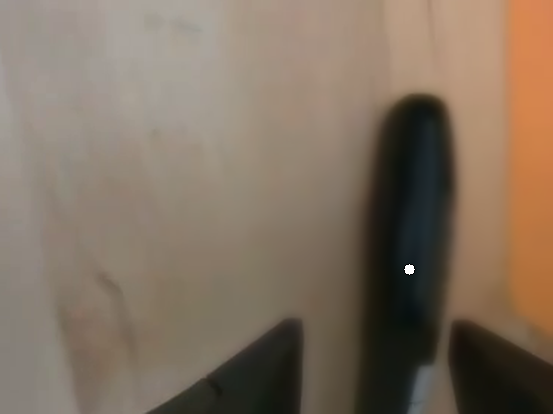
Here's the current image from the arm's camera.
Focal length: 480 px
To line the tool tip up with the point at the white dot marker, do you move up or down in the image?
Up, in the camera frame.
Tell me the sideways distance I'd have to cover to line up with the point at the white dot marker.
Close to 0.7 cm right.
